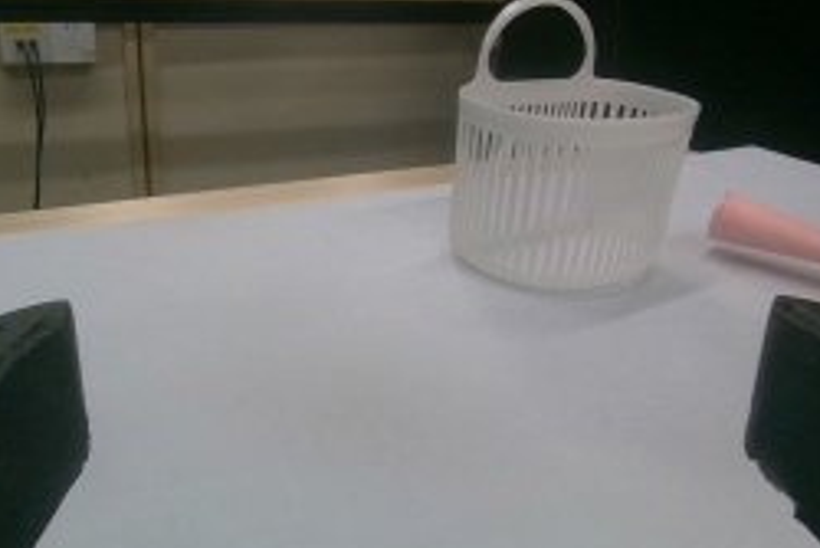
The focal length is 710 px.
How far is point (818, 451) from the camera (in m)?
0.08
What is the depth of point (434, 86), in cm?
173.4
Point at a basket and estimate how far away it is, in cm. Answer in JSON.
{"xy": [569, 142], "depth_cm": 33.7}
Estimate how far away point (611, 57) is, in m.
1.52
